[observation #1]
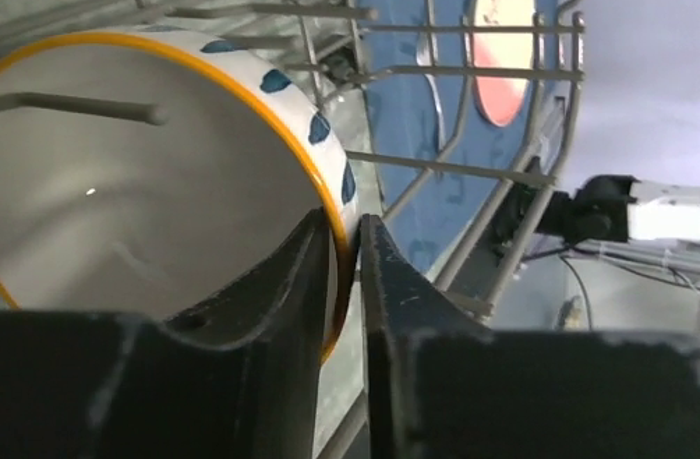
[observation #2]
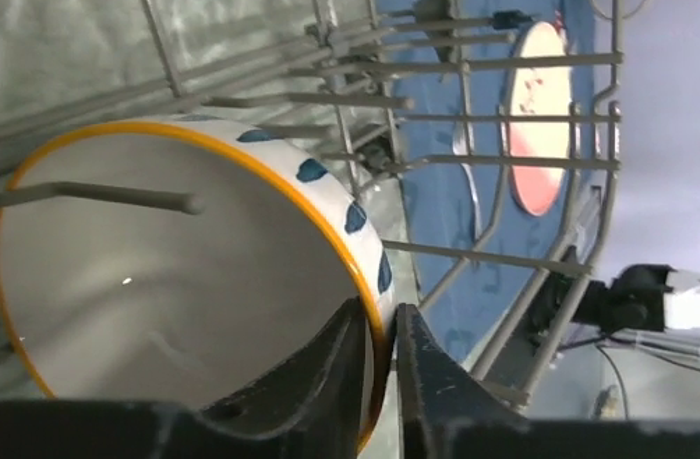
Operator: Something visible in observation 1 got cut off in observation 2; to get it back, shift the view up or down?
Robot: down
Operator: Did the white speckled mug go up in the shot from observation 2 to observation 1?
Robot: yes
